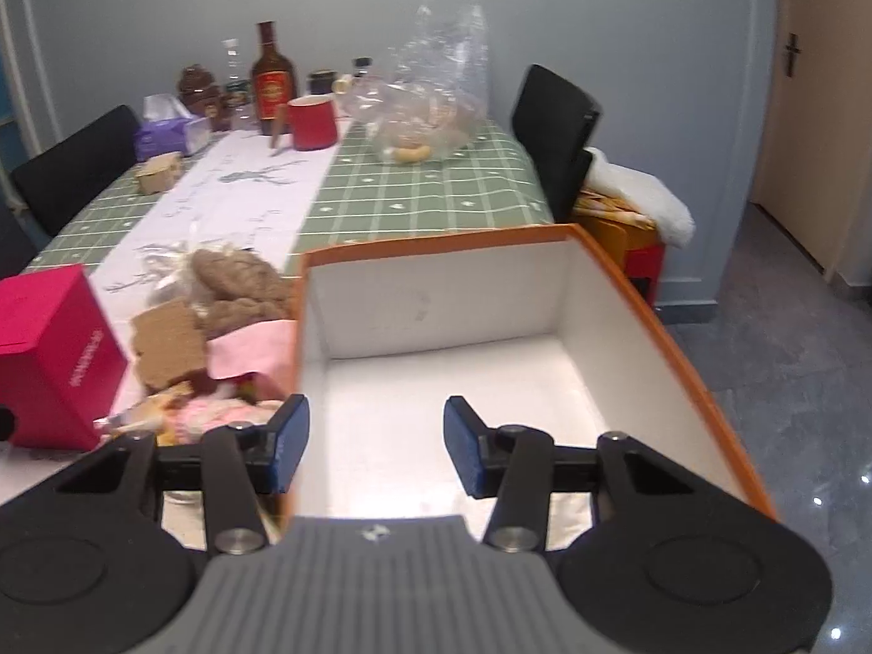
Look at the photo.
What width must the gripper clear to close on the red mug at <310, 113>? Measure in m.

Roughly 0.085 metres.

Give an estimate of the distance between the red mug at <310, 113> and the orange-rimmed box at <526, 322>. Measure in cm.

Roughly 60.7 centimetres.

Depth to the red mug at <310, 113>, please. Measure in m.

0.818 metres, roughly.

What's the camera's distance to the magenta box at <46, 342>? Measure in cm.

Depth: 29.1 centimetres.

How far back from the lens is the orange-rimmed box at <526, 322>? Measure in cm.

That's 40.1 centimetres.

